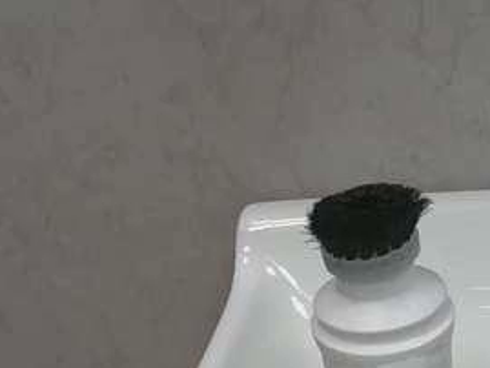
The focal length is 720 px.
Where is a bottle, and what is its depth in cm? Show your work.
Position in the image: (383, 314)
Edge pixels: (312, 330), (452, 323)
Span in pixels = sqrt((452 - 312)^2 + (330 - 323)^2) = 140 px
True span ≈ 3.7 cm
Depth = focal length * true span / span in pixels = 720 * 3.7 / 140 = 19.0 cm
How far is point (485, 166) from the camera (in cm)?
38.1
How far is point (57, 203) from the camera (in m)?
0.422
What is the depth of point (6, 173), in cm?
41.7
